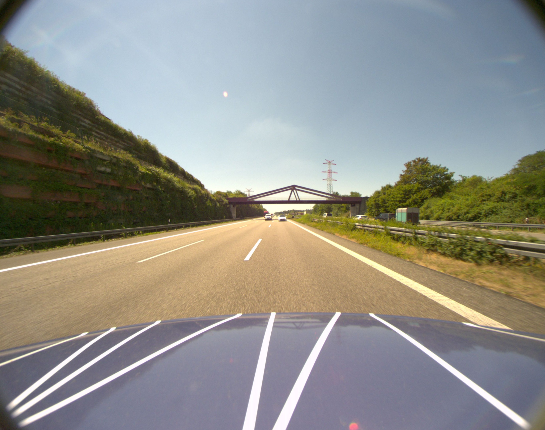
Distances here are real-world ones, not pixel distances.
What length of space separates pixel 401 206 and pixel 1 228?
55.2m

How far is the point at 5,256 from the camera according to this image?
32.2 feet

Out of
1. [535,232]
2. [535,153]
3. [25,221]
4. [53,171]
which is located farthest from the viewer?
[535,153]

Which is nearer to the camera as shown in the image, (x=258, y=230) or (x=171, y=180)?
(x=258, y=230)

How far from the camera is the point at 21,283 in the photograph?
524 cm

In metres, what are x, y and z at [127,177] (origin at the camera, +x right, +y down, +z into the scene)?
(-15.47, -4.21, 20.32)

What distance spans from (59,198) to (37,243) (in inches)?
233

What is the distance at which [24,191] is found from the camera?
11.9 meters

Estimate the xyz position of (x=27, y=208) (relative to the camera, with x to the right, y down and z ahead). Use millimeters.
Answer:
(-15098, -514, 11753)

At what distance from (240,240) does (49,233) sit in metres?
12.8

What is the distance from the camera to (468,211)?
26.7m

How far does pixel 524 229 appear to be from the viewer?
20726mm

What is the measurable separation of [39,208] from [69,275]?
1122 centimetres

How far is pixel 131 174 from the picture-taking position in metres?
21.2

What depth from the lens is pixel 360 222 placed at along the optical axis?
43.4ft

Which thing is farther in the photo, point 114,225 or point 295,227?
point 295,227

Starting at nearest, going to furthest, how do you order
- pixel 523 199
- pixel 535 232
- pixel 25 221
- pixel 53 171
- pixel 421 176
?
pixel 25 221 < pixel 53 171 < pixel 535 232 < pixel 523 199 < pixel 421 176

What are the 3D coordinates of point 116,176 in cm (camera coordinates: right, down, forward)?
(-1614, -417, 1966)

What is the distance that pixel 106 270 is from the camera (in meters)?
6.30

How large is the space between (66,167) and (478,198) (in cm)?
4749

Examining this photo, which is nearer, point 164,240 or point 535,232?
point 164,240

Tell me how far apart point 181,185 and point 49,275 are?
28.2m

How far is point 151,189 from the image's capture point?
2567 centimetres
